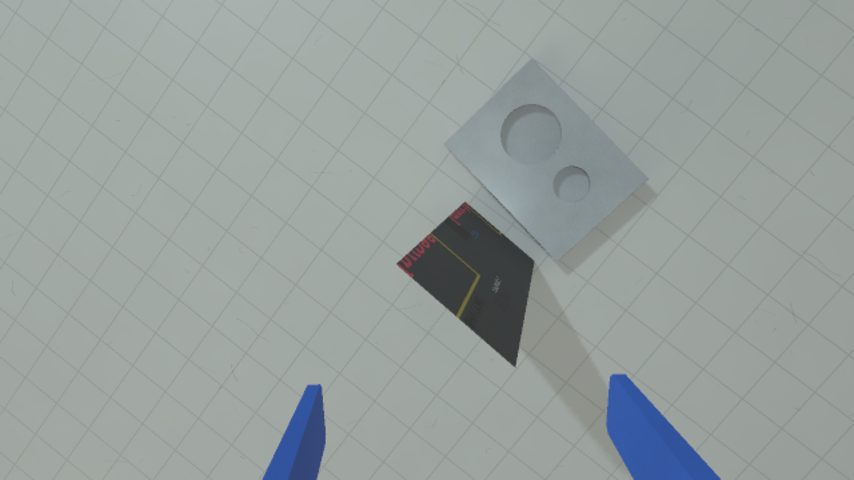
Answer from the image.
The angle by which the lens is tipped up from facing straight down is 7 deg.
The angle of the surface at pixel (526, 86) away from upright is 90 deg.
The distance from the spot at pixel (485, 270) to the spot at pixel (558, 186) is 3 inches.
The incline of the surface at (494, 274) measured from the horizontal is 77 deg.
